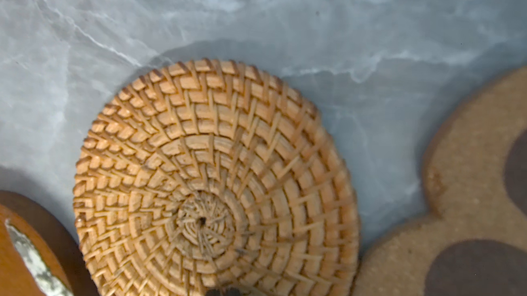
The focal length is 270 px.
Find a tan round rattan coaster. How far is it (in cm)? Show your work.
Pixel: (216, 194)
Edge pixels: (74, 207), (357, 214)
Apparent size = sqrt((357 - 74)**2 + (214 - 207)**2) = 283 px
Real size ~ 10.4 cm
Distance = focal length * real size / apparent size = 270 * 10.4 / 283 = 9.9 cm
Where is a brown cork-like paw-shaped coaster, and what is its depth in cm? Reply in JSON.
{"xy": [488, 292], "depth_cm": 7.5}
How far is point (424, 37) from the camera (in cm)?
8.0
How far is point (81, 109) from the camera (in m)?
0.113
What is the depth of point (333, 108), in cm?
8.8
